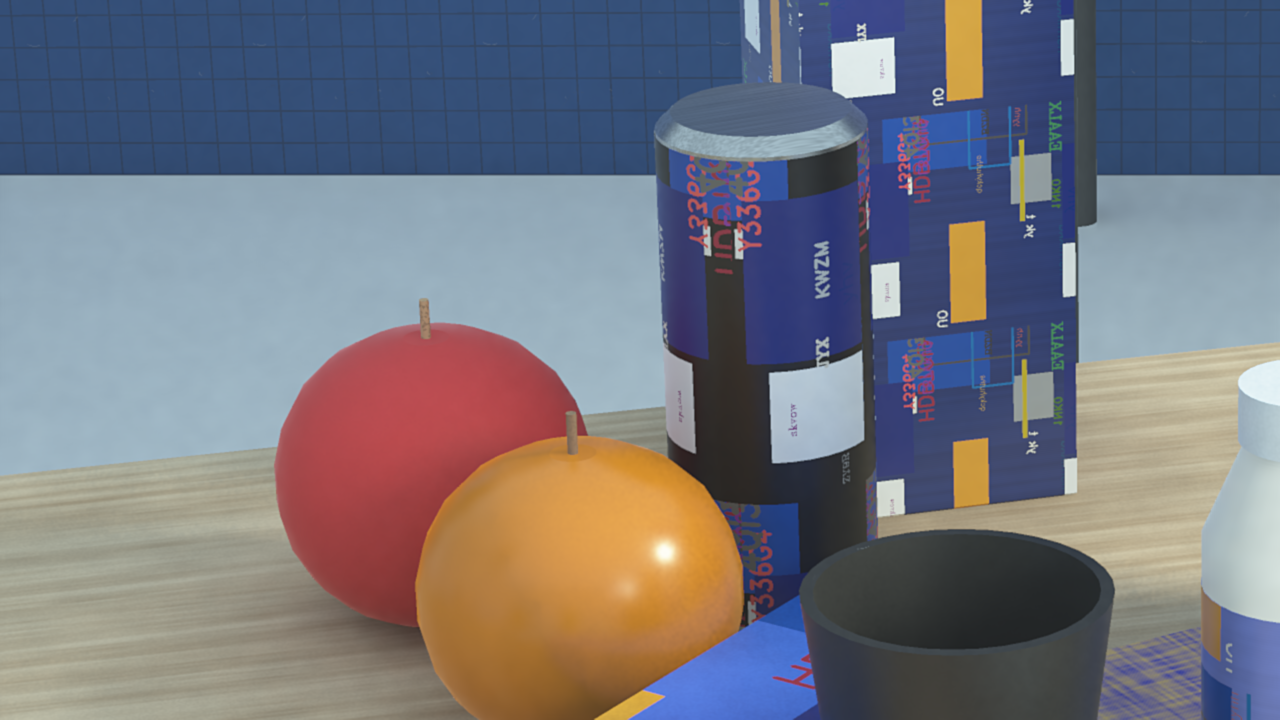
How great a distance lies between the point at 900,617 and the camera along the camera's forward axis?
1.00 m

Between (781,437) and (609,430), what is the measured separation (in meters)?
0.17

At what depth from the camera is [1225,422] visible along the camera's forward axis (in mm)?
1266

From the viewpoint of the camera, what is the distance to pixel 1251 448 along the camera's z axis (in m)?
0.97

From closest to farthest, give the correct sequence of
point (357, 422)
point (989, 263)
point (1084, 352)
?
point (357, 422), point (989, 263), point (1084, 352)

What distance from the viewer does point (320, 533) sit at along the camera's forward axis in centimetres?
112.6

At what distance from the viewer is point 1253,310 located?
3.11 m

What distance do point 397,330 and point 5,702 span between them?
0.449ft

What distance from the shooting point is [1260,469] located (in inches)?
38.15

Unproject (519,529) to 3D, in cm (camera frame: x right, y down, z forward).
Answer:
(-2.8, 4.0, 104.9)

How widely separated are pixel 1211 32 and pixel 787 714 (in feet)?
7.83

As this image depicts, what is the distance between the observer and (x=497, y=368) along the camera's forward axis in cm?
113.0

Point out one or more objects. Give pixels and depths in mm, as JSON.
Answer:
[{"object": "can", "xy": [770, 322], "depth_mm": 1105}]

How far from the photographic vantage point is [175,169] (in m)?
3.50

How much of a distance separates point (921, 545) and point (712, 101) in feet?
0.55

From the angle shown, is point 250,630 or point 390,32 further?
point 390,32

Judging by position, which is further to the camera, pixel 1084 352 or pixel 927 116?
pixel 1084 352

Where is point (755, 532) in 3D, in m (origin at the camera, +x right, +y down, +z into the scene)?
(0.029, 0.043, 1.125)
